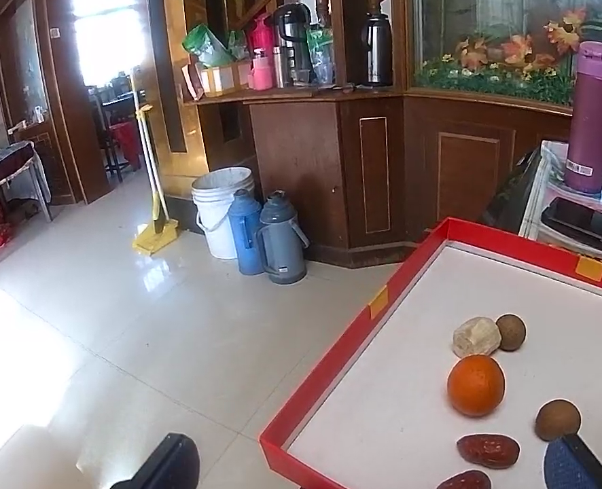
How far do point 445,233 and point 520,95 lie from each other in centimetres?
122.3

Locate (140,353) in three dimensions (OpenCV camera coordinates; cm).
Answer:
(-63.6, 39.6, 151.1)

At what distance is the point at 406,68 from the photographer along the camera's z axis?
1443 millimetres

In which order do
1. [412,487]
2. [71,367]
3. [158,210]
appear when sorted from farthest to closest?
[158,210] → [71,367] → [412,487]

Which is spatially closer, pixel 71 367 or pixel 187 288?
pixel 71 367

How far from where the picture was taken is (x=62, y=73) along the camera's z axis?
2.84 metres

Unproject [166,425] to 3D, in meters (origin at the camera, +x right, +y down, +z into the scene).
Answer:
(-0.445, 0.549, 1.192)

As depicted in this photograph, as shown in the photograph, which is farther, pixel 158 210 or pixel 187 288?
pixel 158 210

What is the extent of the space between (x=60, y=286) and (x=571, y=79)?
2.58 meters

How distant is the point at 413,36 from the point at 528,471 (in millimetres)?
1556

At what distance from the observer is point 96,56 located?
3.32 meters

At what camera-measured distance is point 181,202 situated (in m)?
2.31

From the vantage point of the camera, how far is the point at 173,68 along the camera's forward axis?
1.90 meters

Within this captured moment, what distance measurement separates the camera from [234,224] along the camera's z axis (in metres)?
1.77

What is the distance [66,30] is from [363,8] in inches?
105.31

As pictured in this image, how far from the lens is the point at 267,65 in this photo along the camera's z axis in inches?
66.56

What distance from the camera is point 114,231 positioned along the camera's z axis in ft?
8.51

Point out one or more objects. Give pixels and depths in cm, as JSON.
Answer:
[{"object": "shallow red tray", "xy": [332, 390], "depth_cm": 23.7}, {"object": "brown round fruit", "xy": [510, 331], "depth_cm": 24.0}, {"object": "pale cut chunk", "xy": [475, 337], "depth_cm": 23.1}]
